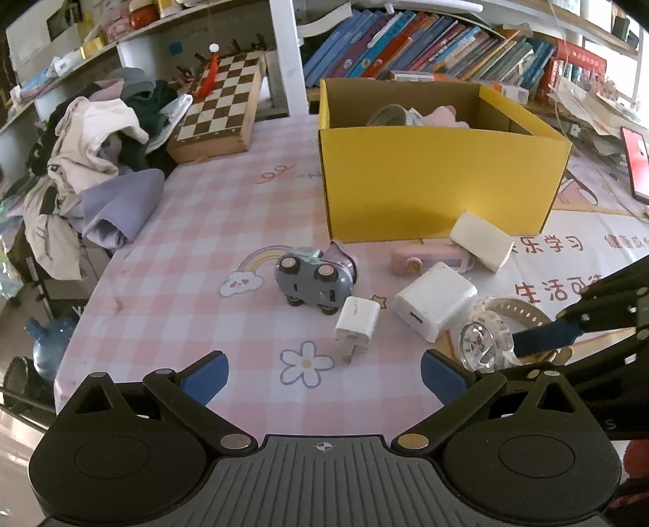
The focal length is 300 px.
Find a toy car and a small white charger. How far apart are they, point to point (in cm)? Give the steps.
Toy car: at (312, 280), depth ≈ 21.8 cm
Small white charger: at (357, 324), depth ≈ 20.0 cm
Offset in the image plane ≈ 4.3 cm
Depth offset = 21.8 - 20.0 = 1.8 cm
Straight-line distance = √(offset in the image plane² + depth offset²) = √(4.3² + 1.8²) = 4.7 cm
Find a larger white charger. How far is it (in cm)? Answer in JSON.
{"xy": [434, 306], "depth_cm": 20.4}
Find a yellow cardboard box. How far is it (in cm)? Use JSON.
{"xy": [438, 178], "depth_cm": 23.2}
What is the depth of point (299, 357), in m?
0.217
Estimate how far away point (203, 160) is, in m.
0.462
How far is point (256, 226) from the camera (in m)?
0.323
